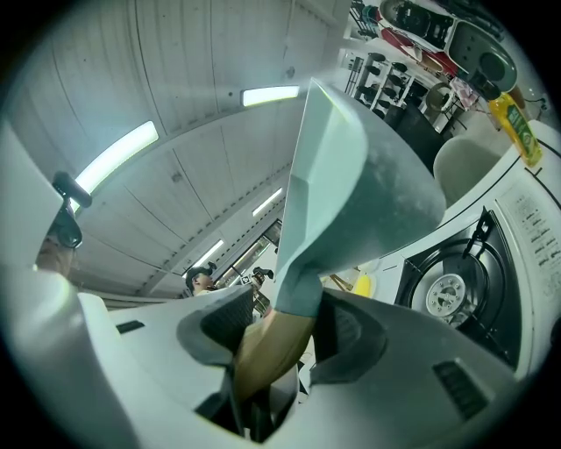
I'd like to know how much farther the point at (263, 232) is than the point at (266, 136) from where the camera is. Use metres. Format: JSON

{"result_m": 2.28}

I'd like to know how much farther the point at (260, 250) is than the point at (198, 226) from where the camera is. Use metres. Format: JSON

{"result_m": 1.99}

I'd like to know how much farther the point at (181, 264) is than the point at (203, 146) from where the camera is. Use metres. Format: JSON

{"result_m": 1.01}

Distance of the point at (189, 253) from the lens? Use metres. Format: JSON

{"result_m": 2.31}

